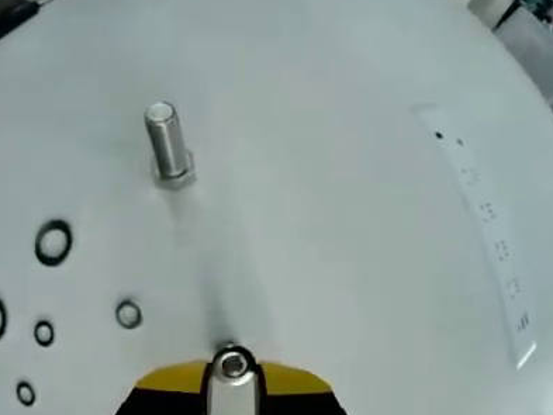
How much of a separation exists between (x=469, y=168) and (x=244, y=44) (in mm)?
270

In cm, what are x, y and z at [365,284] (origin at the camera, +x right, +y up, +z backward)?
(6.4, -5.3, -20.0)

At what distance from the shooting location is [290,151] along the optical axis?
232mm

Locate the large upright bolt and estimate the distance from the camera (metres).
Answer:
(169, 145), 0.164 metres

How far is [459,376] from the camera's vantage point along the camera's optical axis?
0.611 feet

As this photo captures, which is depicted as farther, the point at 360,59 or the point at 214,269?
the point at 360,59

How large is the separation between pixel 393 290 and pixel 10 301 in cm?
28.1

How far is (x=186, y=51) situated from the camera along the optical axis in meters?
0.264

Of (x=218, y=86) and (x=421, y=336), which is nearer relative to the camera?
(x=421, y=336)

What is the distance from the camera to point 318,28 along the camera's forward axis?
0.321m

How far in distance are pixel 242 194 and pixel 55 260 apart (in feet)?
0.467

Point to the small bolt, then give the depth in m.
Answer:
(234, 366), 0.111 m

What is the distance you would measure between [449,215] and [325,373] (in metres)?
0.175

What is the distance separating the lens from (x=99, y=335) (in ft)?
0.497

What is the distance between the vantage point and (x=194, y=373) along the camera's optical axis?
8.3 centimetres

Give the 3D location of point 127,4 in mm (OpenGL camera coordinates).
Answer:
(-181, 280, -297)

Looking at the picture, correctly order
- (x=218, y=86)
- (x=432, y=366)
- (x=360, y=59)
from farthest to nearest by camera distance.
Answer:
1. (x=360, y=59)
2. (x=218, y=86)
3. (x=432, y=366)

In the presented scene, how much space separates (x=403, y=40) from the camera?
0.359m

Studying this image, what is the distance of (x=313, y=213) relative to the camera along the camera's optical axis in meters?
0.214
